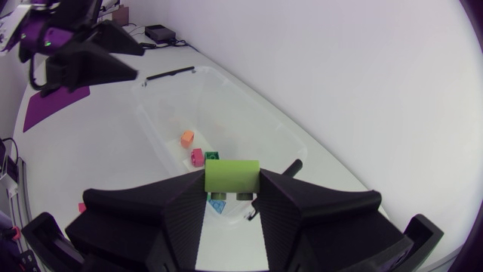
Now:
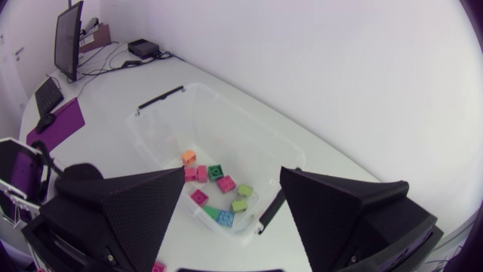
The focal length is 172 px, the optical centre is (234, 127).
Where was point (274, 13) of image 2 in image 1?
[292, 15]
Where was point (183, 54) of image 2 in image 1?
[197, 45]
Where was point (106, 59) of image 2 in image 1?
hidden
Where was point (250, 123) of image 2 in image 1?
[254, 111]
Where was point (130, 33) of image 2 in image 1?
[149, 18]
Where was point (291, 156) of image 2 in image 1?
[292, 149]
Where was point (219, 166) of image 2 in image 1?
[216, 153]
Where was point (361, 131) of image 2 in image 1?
[362, 143]
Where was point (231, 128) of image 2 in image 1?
[235, 115]
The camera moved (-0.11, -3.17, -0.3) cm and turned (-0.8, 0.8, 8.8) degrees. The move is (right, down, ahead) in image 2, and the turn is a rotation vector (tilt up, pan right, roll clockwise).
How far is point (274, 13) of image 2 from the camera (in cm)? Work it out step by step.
Same point in image 1: (292, 15)
Lens distortion: too large to triangulate
Depth by eye ≈ 44.7 cm
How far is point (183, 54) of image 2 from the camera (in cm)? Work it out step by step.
Same point in image 1: (197, 45)
Lens distortion: too large to triangulate
Depth by eye ≈ 81.7 cm
